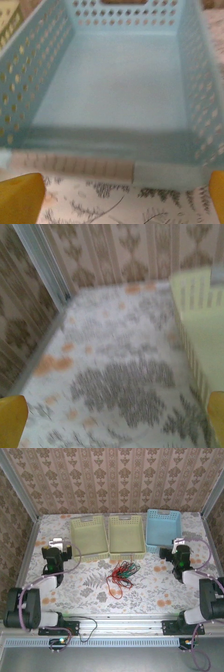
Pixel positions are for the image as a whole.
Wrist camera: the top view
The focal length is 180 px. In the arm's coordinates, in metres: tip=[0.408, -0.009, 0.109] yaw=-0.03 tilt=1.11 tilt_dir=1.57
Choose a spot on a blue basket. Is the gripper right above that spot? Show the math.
Blue basket: pixel (114, 93)
Going straight down, the gripper lands at: (132, 213)
Offset right in the picture ≈ -0.018 m
Offset up in the picture ≈ 0.145 m
Picture right, in the arm's axes = (cos(yaw), sin(yaw)) = (cos(-0.03), sin(-0.03)) = (1.000, -0.030)
Picture up, in the arm's axes = (-sin(yaw), cos(yaw)) = (0.030, 1.000)
Move = offset right × picture right + offset up × picture up = -0.018 × (1.000, -0.030) + 0.145 × (0.030, 1.000) = (-0.014, 0.146) m
Goal = tip + move = (0.408, -0.009) + (-0.014, 0.146) = (0.394, 0.137) m
Distance to move = √((-0.014)² + 0.146²) = 0.147 m
Lined up (within 0.02 m)? 0.147 ≥ 0.02, so no
